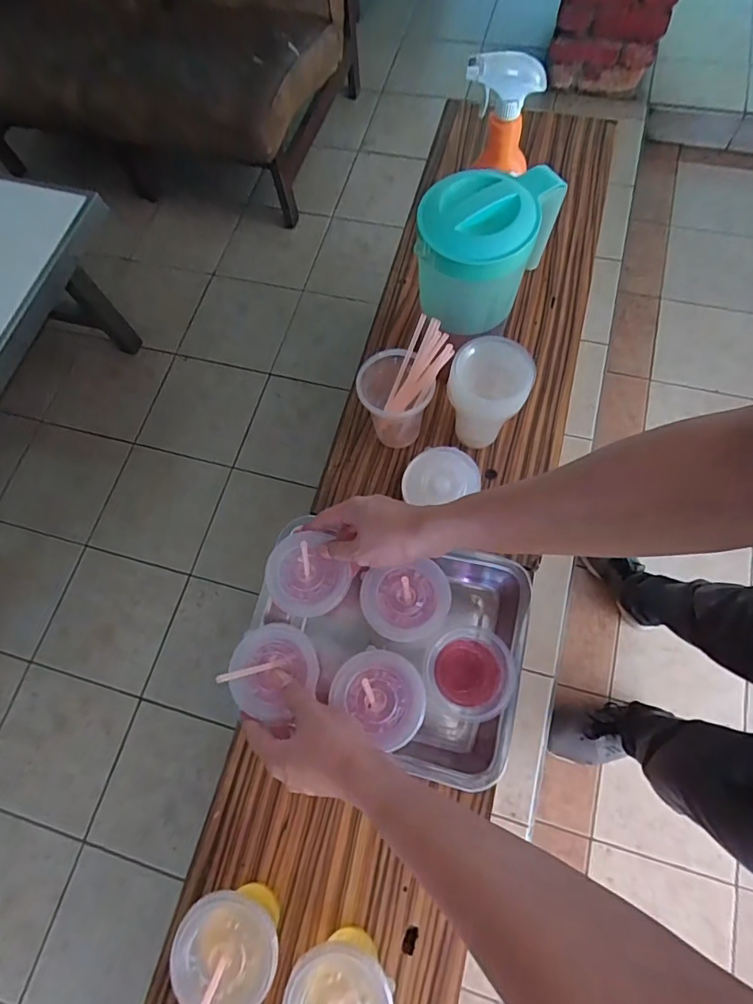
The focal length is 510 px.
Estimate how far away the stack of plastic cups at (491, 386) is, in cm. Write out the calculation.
Endpoints: (482, 336), (482, 449)
Actual span: about 13.7 cm
Span in pixels = 449 - 336 = 113 px
Depth = focal length * actual span / span in pixels = 510 * 13.7 / 113 = 61.8 cm
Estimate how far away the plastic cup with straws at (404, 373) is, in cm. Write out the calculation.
Endpoints: (433, 318), (379, 442)
Actual span: about 16.3 cm
Span in pixels = sqrt((433 - 379)^2 + (442 - 318)^2) = 135 px
Depth = focal length * actual span / span in pixels = 510 * 16.3 / 135 = 61.6 cm
